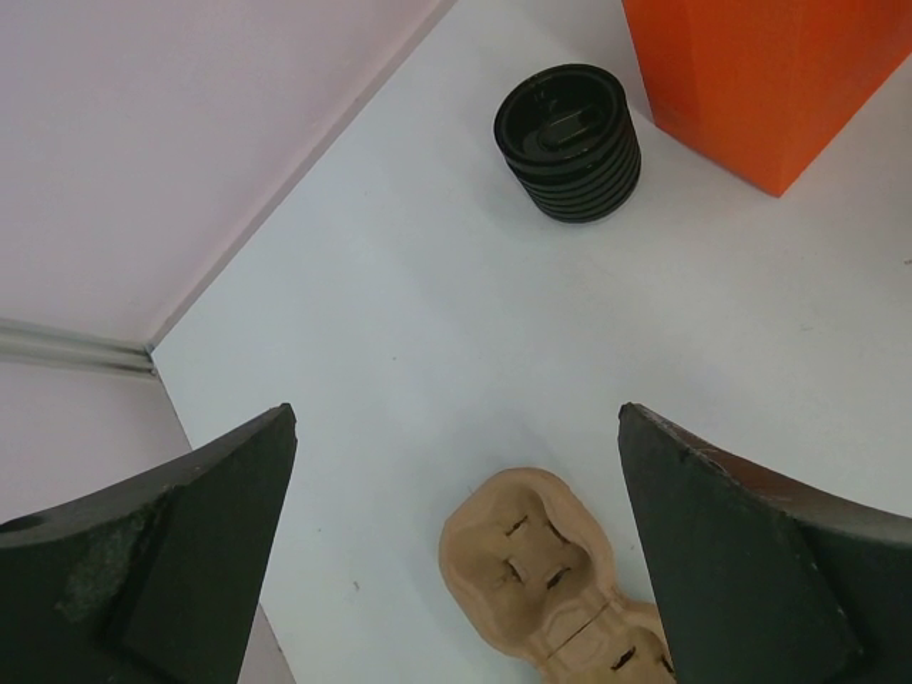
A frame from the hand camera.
Ignoring left-right and up-down, how far ahead of the fingers along the gripper's pointing direction is the black ribbed cup in cm? Round it. Answer in JSON.
=> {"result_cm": 29}
Determine how far the end effector tips are from the orange paper bag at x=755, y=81. I need it in cm. Round it. Answer in JSON.
=> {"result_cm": 27}
You're trying to reach the black ribbed cup. Move left or right? Answer in JSON.
=> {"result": "right"}
